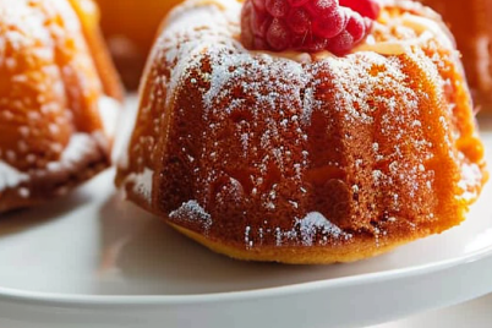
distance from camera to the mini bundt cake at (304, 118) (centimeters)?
43.5
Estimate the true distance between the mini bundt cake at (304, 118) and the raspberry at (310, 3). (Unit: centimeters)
2.2
